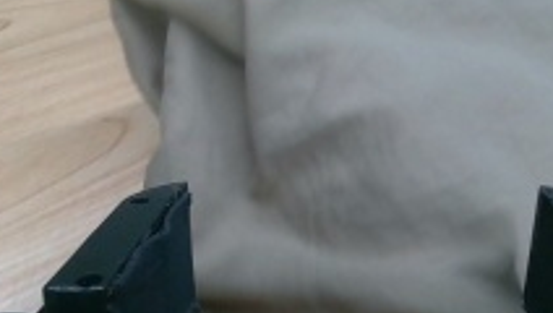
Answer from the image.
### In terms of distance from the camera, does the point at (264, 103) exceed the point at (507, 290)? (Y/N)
Y

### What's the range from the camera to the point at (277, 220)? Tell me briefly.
Roughly 0.111 meters.

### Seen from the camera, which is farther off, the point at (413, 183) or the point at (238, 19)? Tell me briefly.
Probably the point at (238, 19).

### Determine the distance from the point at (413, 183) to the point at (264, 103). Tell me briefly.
Around 0.038 meters, point to point.

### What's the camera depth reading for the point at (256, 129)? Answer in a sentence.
I'd say 0.121 meters.

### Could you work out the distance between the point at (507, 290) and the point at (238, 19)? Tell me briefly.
About 0.087 meters.

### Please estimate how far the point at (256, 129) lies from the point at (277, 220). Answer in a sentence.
They're about 0.021 meters apart.

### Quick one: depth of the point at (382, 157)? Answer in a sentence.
I'd estimate 0.107 meters.

